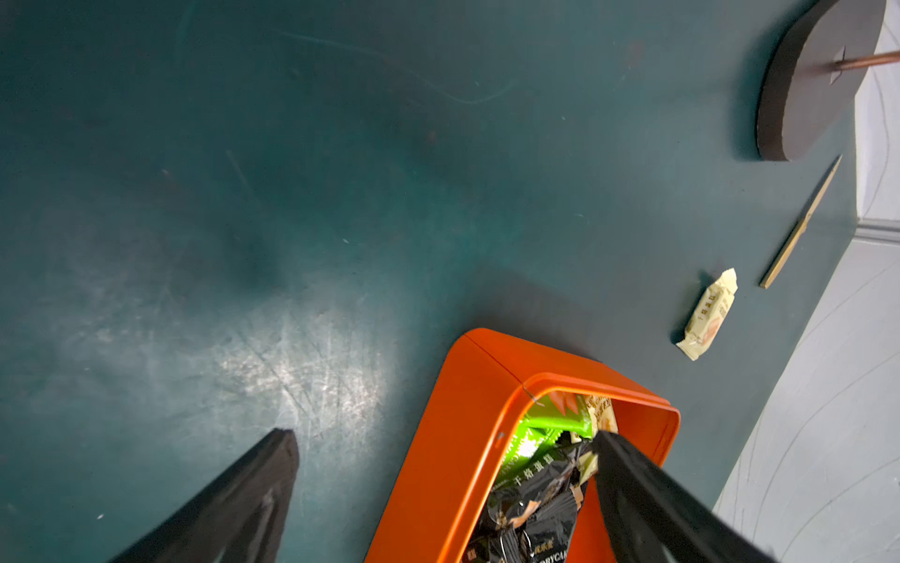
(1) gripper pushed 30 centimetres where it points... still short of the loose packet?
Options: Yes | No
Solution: No
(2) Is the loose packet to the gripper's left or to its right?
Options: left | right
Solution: right
